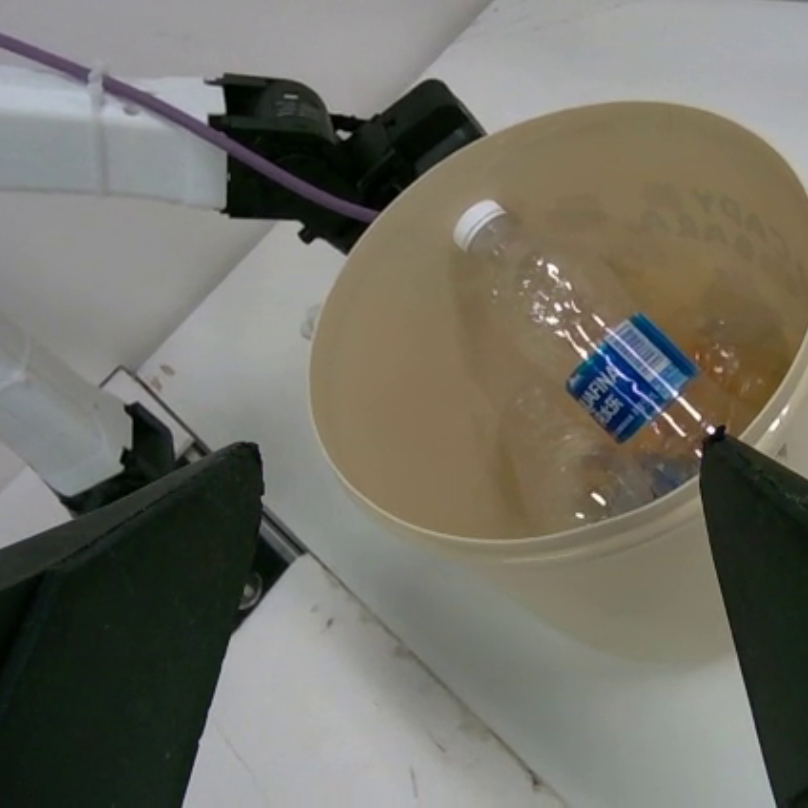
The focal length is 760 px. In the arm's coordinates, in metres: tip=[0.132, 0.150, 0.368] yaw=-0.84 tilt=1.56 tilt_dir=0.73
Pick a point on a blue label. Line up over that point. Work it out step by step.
Blue label: pixel (627, 380)
Going straight down, the gripper lands at: (752, 773)
Gap right in the picture: about -0.003 m
Gap up in the picture: about 0.139 m
Picture right, in the arm's axes = (cos(yaw), sin(yaw)) = (cos(-0.84), sin(-0.84)) = (0.667, -0.745)
Picture up, in the arm's axes = (-sin(yaw), cos(yaw)) = (0.745, 0.667)
Move = gap right * picture right + gap up * picture up = -0.003 * (0.667, -0.745) + 0.139 * (0.745, 0.667) = (0.102, 0.095) m
New position = tip + move = (0.132, 0.150) + (0.102, 0.095) = (0.234, 0.245) m
Length of the move = sqrt(0.102^2 + 0.095^2) = 0.139 m
Already lined up (within 0.02 m)? 0.139 >= 0.02, so no
